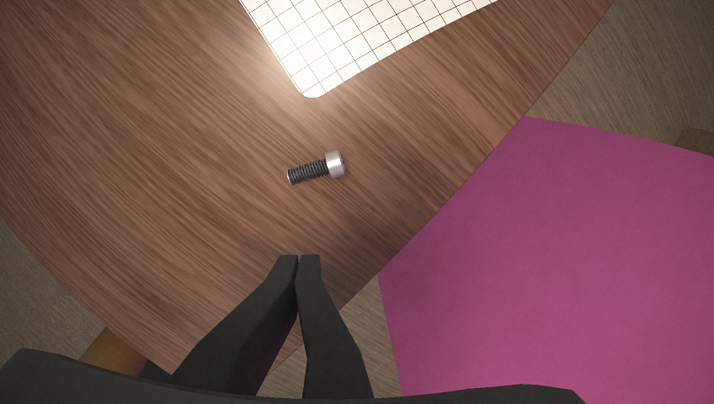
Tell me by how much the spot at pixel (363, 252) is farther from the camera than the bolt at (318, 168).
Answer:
1.4 in
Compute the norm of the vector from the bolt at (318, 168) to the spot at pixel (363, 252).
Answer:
3.0 in
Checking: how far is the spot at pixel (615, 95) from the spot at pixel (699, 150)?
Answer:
24.6 in
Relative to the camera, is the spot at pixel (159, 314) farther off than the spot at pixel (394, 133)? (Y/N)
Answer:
Y
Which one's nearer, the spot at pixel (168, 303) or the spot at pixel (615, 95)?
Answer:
the spot at pixel (168, 303)
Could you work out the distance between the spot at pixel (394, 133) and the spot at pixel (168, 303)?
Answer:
9.6 in
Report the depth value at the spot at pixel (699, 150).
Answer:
39.1 in
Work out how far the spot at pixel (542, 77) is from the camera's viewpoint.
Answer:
8.4 in
